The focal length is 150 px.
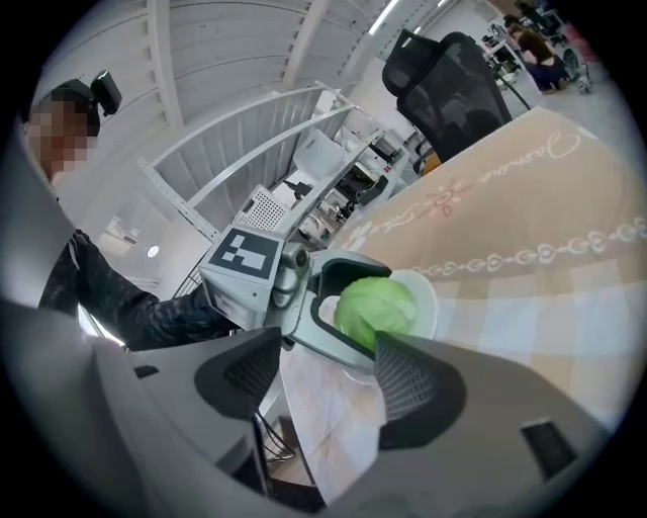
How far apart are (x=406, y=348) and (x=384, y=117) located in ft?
19.267

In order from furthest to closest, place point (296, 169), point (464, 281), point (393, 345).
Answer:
point (296, 169)
point (464, 281)
point (393, 345)

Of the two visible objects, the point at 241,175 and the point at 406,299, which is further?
the point at 241,175

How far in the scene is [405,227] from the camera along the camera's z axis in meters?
0.284

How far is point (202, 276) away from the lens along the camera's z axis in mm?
103

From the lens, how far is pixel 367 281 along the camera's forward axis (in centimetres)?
15.9

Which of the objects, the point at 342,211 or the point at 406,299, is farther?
the point at 342,211

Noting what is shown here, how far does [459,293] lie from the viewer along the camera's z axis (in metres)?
0.120

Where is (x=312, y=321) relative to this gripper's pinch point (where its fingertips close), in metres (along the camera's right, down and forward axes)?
(-0.003, 0.005, 0.019)

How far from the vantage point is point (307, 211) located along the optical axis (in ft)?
3.013

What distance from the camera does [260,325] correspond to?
0.114m

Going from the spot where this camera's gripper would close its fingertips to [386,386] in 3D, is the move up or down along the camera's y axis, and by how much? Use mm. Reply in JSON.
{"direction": "down", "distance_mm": 29}

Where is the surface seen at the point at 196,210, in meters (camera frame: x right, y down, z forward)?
(-0.638, -0.220, 0.609)

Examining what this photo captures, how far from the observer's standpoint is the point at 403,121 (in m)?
3.451

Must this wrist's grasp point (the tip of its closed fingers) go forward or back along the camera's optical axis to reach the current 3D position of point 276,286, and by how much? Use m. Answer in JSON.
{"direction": "forward", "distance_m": 0.026}

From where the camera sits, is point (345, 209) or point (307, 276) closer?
point (307, 276)

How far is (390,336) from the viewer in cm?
8.1

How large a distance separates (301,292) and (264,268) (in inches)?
1.74

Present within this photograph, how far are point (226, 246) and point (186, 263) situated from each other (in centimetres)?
715.9

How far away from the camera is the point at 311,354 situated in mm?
266

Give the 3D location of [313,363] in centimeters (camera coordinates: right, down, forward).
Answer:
(-2.0, 19.6, 24.0)

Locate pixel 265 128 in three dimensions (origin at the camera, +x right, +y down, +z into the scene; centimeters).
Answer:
(-57.4, -122.0, 116.5)

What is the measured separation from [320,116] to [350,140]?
915mm

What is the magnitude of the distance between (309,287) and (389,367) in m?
0.111

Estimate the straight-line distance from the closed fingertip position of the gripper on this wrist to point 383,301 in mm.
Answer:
72

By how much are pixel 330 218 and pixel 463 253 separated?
4396mm

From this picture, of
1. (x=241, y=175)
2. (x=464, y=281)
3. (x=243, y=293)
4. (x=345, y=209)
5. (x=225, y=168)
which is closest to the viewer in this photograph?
(x=243, y=293)
